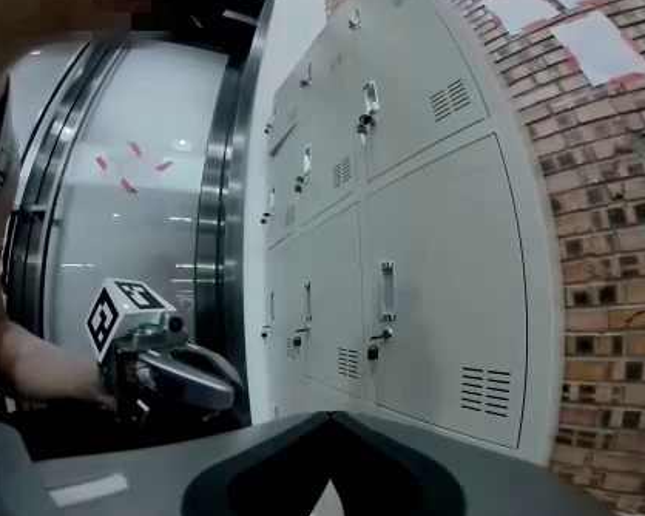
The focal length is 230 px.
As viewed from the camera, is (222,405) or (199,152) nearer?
(222,405)

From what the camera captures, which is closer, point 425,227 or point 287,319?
point 425,227

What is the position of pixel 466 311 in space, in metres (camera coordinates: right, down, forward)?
(0.201, 0.068, 0.283)

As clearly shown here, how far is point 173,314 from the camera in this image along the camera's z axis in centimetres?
25.1

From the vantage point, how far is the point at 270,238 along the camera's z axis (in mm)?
926

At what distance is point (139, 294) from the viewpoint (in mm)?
242

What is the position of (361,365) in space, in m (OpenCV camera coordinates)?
(0.080, 0.216, 0.433)

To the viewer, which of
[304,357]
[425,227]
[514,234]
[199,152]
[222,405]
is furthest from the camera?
[199,152]

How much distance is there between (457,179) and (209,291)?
3.270 feet

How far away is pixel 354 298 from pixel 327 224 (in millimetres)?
217

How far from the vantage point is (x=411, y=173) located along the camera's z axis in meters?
0.404

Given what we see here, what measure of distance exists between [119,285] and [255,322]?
0.673 meters

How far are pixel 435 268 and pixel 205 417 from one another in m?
0.373

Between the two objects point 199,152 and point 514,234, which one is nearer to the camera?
point 514,234

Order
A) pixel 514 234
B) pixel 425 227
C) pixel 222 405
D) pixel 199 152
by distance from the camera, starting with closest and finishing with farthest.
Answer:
pixel 222 405
pixel 514 234
pixel 425 227
pixel 199 152

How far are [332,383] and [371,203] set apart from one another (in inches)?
16.58

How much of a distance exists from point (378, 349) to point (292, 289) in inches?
15.21

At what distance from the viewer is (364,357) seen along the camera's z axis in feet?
1.407

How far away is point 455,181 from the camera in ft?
1.076

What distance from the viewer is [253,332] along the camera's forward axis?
33.54 inches

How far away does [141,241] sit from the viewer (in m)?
0.911

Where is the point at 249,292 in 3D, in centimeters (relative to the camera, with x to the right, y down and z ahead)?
(-29.0, 13.1, 89.4)

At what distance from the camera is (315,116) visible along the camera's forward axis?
0.754 meters
